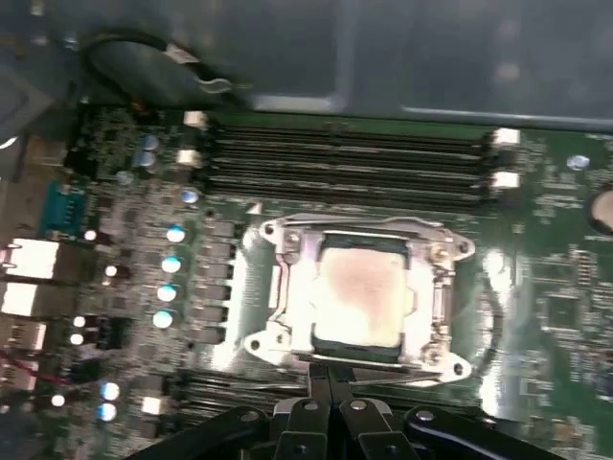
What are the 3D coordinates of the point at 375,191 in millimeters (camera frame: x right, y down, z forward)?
(35, -22, 189)

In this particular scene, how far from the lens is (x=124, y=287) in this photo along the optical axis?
0.638 ft

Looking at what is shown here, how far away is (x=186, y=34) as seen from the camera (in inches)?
6.02

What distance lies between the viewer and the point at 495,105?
0.583 ft

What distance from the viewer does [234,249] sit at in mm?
191

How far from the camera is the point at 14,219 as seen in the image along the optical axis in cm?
17.7

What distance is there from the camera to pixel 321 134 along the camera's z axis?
0.20 meters

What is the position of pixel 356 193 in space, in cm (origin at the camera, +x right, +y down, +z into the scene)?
(2.6, -2.1, 19.0)

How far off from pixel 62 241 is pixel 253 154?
11.0 cm

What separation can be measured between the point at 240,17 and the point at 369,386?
0.16m

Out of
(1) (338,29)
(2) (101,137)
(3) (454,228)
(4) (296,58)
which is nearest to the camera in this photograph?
(1) (338,29)

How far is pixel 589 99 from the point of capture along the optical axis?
0.16 m

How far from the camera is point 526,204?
183mm

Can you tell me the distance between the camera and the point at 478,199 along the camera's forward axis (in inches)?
7.16

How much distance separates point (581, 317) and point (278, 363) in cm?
14.2

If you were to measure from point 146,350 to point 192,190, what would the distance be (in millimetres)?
84

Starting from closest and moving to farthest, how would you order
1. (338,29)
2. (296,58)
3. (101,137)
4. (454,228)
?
(338,29) < (296,58) < (454,228) < (101,137)

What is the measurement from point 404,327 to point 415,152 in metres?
0.09

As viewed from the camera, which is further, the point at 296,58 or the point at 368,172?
the point at 368,172

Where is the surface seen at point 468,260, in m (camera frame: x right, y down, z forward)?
(0.079, 0.012, 0.181)

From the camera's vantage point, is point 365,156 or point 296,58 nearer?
point 296,58

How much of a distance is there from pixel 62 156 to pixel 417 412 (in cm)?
19.0
